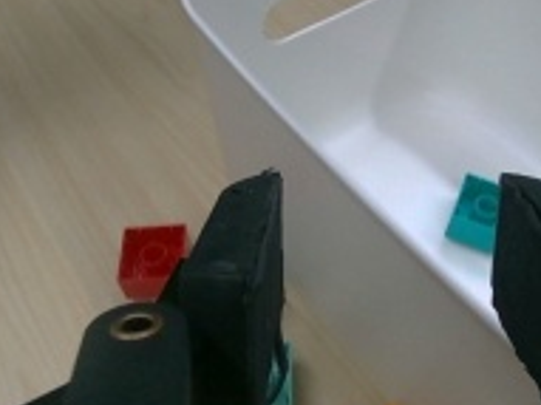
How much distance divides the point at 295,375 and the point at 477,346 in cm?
14.7

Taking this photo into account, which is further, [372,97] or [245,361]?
[372,97]

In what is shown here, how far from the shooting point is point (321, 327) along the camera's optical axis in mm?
307

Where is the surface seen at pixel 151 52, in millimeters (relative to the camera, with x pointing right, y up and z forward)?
(-82, 105, 438)

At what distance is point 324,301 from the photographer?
279 mm

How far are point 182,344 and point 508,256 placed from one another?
0.166 feet

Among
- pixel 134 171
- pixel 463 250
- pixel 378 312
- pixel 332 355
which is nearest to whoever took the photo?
pixel 378 312

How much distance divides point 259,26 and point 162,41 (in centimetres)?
17.6

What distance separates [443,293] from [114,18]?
37.8cm

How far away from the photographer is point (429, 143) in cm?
36.5

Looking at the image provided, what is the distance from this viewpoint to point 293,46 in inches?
12.15

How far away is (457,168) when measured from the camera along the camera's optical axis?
1.155 ft

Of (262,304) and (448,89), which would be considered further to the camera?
(448,89)

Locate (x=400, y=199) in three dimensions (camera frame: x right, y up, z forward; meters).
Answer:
(0.074, 0.002, 0.342)

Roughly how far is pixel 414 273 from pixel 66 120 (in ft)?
0.97

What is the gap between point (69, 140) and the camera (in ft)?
1.29

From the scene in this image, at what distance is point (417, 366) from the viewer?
210 mm

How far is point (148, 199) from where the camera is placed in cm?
36.1

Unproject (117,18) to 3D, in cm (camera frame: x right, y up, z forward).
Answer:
(-11.1, 13.6, 46.3)

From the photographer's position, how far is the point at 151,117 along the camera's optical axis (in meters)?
0.40

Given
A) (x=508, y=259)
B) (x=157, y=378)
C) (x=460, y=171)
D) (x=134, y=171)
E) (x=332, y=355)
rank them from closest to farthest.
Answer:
(x=157, y=378) < (x=508, y=259) < (x=332, y=355) < (x=460, y=171) < (x=134, y=171)

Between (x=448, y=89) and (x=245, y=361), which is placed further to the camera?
(x=448, y=89)

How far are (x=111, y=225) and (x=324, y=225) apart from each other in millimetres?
174
